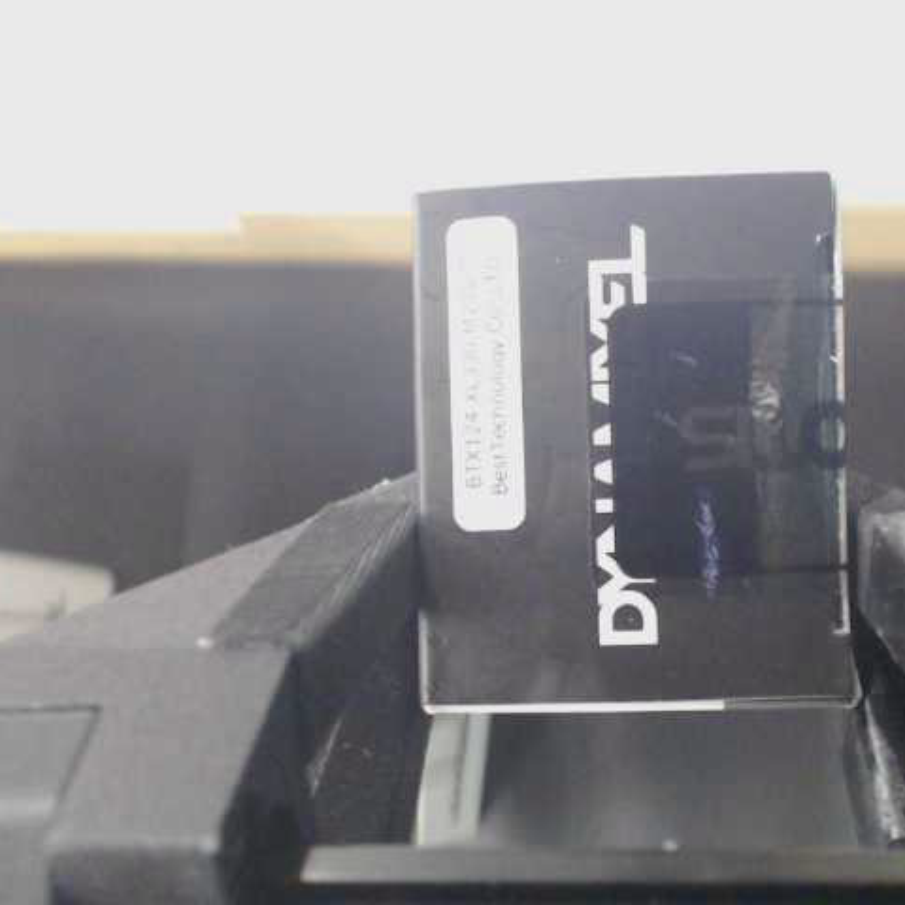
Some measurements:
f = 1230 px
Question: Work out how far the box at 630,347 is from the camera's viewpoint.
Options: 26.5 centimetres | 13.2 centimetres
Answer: 13.2 centimetres

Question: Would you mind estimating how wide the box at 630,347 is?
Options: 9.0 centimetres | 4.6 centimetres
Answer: 4.6 centimetres

